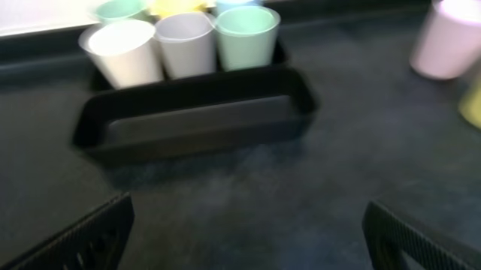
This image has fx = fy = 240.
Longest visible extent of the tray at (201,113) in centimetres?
26.1 cm
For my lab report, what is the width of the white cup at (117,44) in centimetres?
7.1 cm
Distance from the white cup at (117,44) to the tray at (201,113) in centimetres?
13.5 cm
